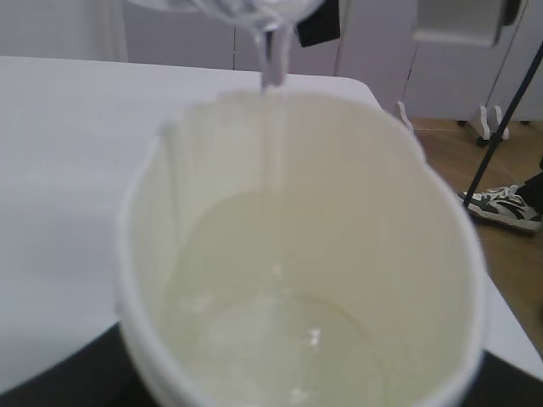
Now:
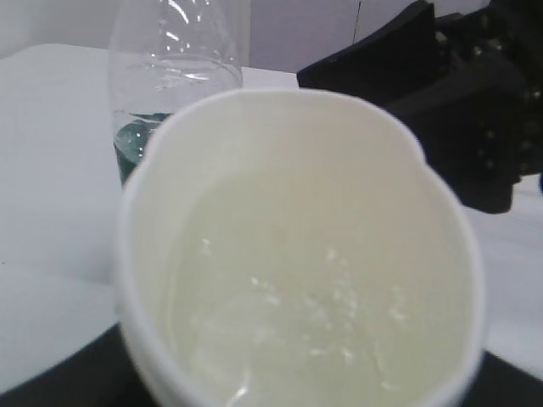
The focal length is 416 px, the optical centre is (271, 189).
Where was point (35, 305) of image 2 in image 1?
out of view
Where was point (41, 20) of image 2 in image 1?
out of view
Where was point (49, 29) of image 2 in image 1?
out of view
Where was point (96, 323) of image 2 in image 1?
out of view
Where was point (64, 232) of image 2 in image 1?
out of view
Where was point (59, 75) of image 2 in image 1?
out of view
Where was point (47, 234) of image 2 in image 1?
out of view
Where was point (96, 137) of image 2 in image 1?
out of view
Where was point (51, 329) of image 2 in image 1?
out of view
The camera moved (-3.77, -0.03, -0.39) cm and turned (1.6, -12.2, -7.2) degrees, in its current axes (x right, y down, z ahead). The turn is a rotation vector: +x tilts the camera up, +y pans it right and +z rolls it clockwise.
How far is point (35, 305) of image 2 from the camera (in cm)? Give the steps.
Match in image 1: out of view, so can't triangulate
Depth by eye ≈ 20.8 cm
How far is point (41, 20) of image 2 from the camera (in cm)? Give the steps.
Match in image 1: out of view, so can't triangulate
Depth by eye ≈ 53.9 cm
